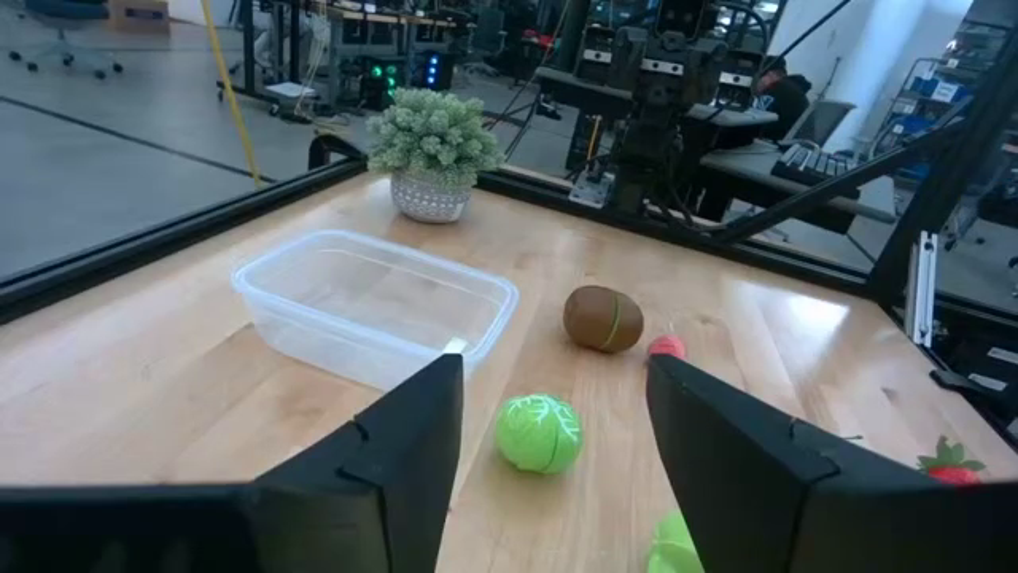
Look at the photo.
The kiwi at column 602, row 319 appears at a camera distance of 16.3 in.
Measured along its longest side, the tupperware at column 377, row 303 is about 6.6 in.
